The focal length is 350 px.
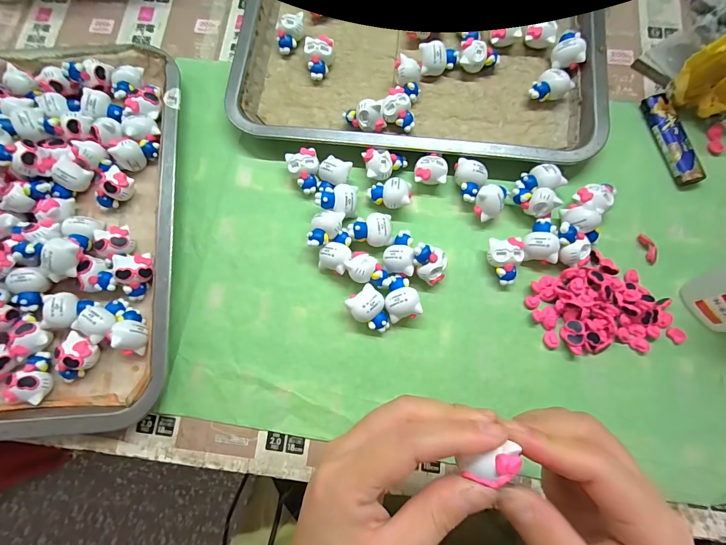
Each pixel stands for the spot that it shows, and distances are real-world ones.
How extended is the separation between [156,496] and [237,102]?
1.08 m

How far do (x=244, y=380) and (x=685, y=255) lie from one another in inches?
13.76

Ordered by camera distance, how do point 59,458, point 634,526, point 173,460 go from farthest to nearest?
point 59,458 > point 173,460 > point 634,526

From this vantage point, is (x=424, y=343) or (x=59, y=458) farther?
(x=59, y=458)

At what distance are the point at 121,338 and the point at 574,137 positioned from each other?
15.04 inches

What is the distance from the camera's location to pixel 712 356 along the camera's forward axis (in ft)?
0.83

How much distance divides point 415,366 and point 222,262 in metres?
0.17

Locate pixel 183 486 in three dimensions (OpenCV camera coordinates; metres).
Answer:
(-0.491, 0.587, 0.953)

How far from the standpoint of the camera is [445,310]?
0.864 ft

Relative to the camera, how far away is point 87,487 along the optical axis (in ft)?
3.10

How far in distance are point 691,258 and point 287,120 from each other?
0.34 meters

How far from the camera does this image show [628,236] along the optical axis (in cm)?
27.5

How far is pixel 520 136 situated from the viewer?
0.971 ft

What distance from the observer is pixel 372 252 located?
0.28 metres

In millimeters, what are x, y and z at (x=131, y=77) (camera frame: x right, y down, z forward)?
(-194, -164, 291)

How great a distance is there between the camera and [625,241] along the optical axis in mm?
274

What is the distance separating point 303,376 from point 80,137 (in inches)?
10.43

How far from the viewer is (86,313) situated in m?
0.25

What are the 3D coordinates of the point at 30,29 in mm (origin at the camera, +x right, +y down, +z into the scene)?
(-319, -233, 333)

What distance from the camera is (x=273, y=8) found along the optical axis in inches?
12.93

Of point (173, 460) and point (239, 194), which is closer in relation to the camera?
point (173, 460)

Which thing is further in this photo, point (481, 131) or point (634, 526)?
point (481, 131)

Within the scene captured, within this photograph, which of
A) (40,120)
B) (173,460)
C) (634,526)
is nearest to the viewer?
(634,526)
